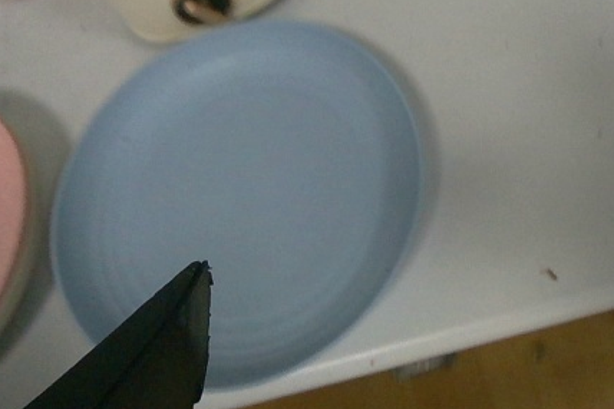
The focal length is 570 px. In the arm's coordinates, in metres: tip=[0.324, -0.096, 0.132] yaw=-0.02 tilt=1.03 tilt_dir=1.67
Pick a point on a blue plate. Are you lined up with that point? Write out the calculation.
Blue plate: at (244, 188)
Where the gripper would land, going straight down: (468, 381)
Error right in the image ≈ -0.126 m
Error up in the image ≈ 0.107 m
Image right, in the arm's axes = (cos(yaw), sin(yaw)) = (cos(-0.02), sin(-0.02)) = (1.000, -0.020)
Image up, in the arm's axes = (-sin(yaw), cos(yaw)) = (0.020, 1.000)
Move = error right × image right + error up × image up = -0.126 × (1.000, -0.020) + 0.107 × (0.020, 1.000) = (-0.124, 0.110) m
Target = tip + move = (0.324, -0.096) + (-0.124, 0.110) = (0.200, 0.014) m
Length of the move = √((-0.124)² + 0.110²) = 0.166 m
Lined up (within 0.02 m)? 0.166 ≥ 0.02, so no
